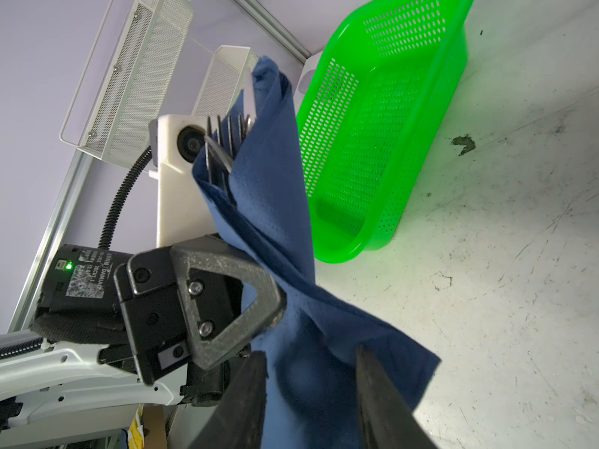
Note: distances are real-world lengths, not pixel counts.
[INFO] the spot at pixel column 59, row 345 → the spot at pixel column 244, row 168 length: 316 millimetres.
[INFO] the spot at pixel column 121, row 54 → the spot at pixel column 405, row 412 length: 727 millimetres.
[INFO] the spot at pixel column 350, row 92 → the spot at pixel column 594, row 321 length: 459 millimetres.
